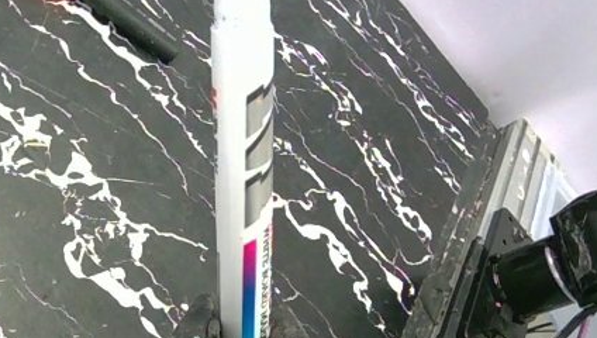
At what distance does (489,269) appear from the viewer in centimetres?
55.7

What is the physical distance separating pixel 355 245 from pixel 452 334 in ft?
0.378

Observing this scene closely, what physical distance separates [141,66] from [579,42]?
52.5cm

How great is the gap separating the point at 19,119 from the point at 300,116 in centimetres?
23.0

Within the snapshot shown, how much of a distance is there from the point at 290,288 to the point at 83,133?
0.535 ft

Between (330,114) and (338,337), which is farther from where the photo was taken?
(330,114)

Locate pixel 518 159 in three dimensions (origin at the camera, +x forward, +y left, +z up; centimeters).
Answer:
(73.5, -25.6, 0.9)

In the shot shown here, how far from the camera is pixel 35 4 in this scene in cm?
37.0

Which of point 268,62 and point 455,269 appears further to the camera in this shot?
point 455,269

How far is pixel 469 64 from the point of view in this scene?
756mm

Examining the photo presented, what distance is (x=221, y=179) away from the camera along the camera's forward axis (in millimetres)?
102

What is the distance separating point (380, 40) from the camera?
651mm

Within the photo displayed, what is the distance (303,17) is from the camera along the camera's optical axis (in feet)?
1.867

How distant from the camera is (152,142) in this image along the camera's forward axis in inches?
14.90

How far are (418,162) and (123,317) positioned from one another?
35.6cm

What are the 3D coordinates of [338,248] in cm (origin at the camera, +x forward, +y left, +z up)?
(44.9, -2.9, -5.9)

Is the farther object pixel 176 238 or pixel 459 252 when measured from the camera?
pixel 459 252

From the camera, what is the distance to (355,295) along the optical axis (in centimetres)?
43.7

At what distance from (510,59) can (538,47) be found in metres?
0.033

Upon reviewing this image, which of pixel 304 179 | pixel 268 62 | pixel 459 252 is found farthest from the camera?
pixel 459 252

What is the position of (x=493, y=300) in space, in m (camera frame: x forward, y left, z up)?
(0.542, -0.173, -0.117)

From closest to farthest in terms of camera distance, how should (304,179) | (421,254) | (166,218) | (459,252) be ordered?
(166,218)
(304,179)
(421,254)
(459,252)

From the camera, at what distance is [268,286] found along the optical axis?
114 mm
